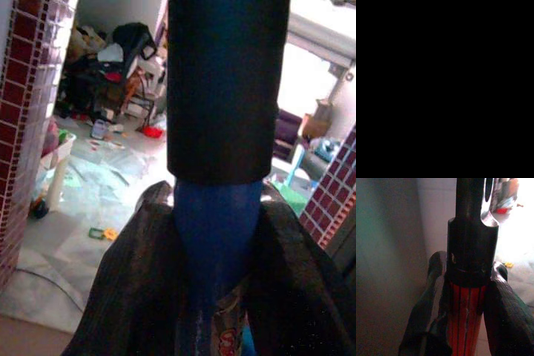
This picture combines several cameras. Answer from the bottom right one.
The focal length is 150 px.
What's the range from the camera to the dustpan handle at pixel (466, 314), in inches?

about 3.3 in

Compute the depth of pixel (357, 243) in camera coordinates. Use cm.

about 39.3 cm

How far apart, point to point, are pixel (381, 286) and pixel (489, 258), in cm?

about 50.1 cm

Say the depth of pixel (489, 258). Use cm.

about 6.8 cm

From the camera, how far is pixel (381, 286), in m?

about 0.510 m

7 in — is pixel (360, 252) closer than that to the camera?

no

